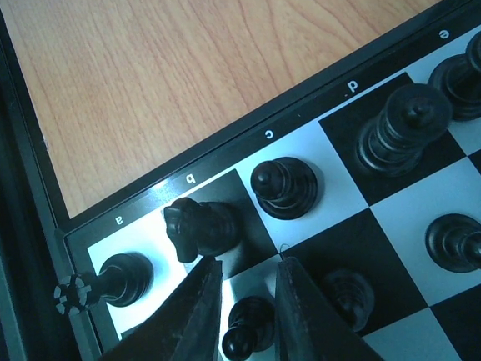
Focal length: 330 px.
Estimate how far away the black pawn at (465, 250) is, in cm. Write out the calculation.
Real size ≈ 1.4 cm
Endpoints: (465, 216), (465, 272)
Size in pixels = 272 - 216 = 56 px
Distance = focal length · real size / size in pixels = 330 · 1.4 / 56 = 8.2 cm
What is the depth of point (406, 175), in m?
0.10
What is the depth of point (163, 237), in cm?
11.4
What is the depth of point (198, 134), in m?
0.14
